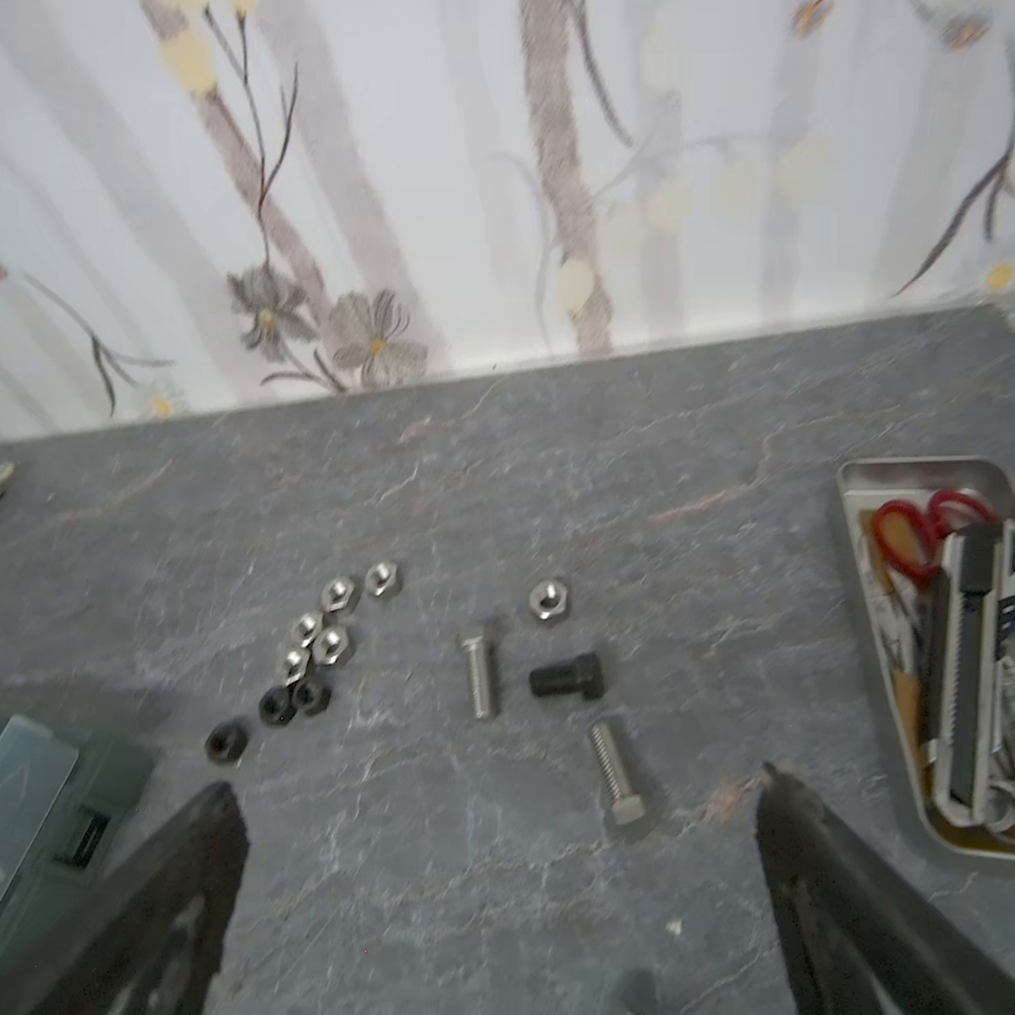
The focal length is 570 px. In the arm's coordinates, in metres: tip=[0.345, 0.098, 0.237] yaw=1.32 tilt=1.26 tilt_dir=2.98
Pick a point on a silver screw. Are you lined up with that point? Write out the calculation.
Silver screw: at (619, 772)
Spot straight below the gripper: (629, 985)
Gap right in the picture ≈ 0.009 m
Gap up in the picture ≈ 0.077 m
Picture right, in the arm's axes = (cos(yaw), sin(yaw)) = (cos(1.32), sin(1.32)) = (0.248, 0.969)
Picture up, in the arm's axes = (-sin(yaw), cos(yaw)) = (-0.969, 0.248)
Move = gap right · picture right + gap up · picture up = 0.009 · (0.248, 0.969) + 0.077 · (-0.969, 0.248) = (-0.072, 0.028) m
Goal = tip + move = (0.345, 0.098) + (-0.072, 0.028) = (0.273, 0.126) m
Length of the move = √((-0.072)² + 0.028²) = 0.077 m
Lined up (within 0.02 m)? 0.077 ≥ 0.02, so no
